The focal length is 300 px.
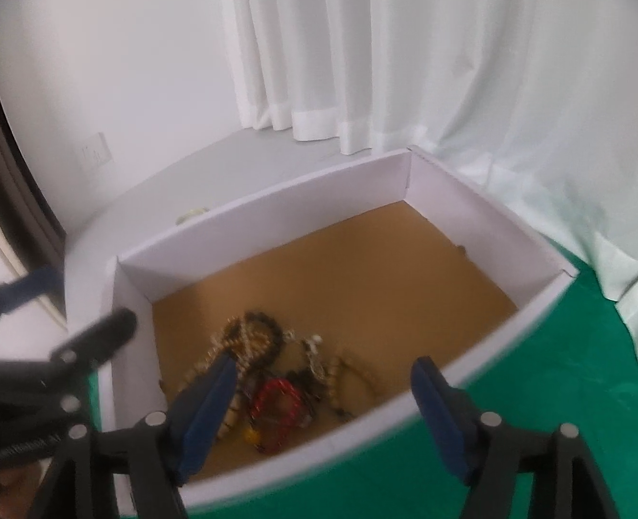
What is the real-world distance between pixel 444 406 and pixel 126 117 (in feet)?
2.92

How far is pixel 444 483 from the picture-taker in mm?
200

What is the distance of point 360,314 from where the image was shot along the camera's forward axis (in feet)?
1.15

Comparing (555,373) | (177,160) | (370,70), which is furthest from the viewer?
(177,160)

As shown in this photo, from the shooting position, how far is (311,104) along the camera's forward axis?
2.208 feet

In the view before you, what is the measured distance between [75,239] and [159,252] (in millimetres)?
501

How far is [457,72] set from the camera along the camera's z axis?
0.37 m

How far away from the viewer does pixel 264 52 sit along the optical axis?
0.65 metres

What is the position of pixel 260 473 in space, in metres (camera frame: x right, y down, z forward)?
(-0.039, 0.138, 0.152)

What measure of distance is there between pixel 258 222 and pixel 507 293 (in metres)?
0.36

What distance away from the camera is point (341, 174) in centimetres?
40.6

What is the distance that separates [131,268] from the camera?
34.0cm

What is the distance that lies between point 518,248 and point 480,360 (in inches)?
7.21

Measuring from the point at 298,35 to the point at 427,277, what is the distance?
605mm

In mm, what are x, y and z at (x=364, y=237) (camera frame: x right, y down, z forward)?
(69, -33, 440)

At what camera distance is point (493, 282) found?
35.8 centimetres

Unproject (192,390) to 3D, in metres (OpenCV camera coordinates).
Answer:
(-0.042, 0.043, 0.085)

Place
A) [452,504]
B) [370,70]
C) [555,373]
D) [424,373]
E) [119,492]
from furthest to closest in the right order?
[370,70], [555,373], [452,504], [119,492], [424,373]

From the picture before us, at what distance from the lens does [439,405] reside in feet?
0.27

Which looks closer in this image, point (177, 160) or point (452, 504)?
point (452, 504)

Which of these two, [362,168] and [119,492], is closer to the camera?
[119,492]

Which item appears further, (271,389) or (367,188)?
(367,188)

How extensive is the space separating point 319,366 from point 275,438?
3.49 inches
